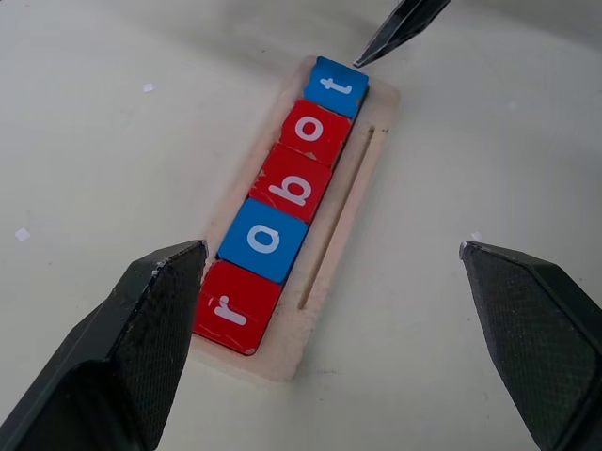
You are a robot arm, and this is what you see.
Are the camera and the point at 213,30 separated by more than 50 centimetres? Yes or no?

no

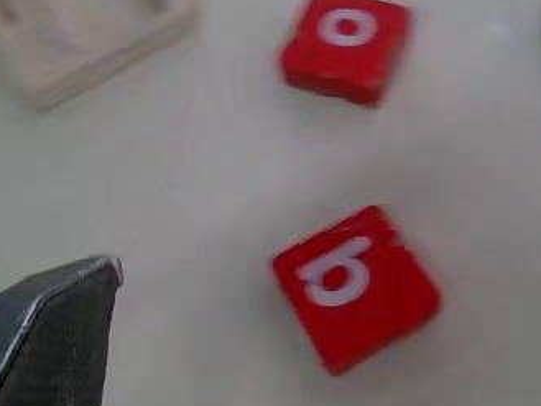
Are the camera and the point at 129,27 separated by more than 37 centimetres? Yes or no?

no

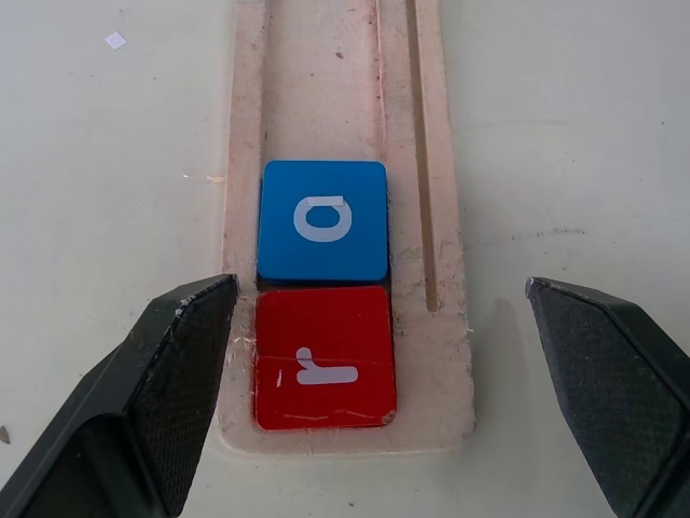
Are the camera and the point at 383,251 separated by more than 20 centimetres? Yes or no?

no

